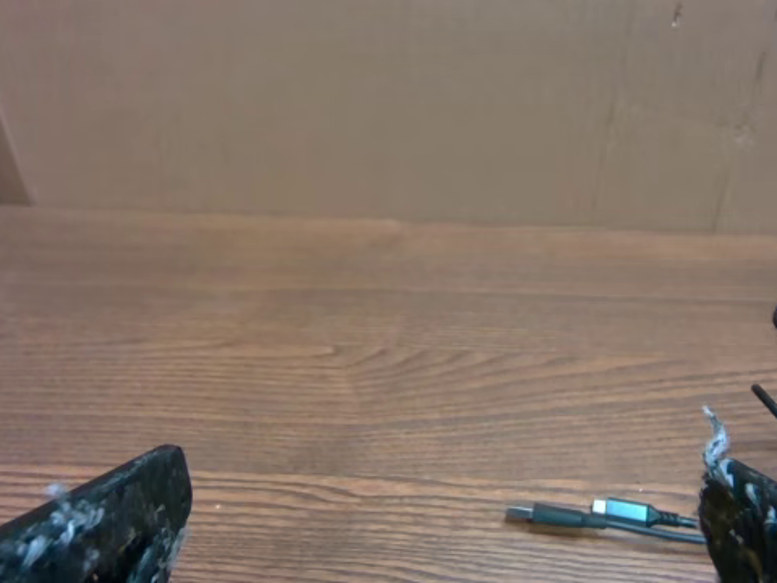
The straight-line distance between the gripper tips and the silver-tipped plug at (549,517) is 20.3 centimetres.
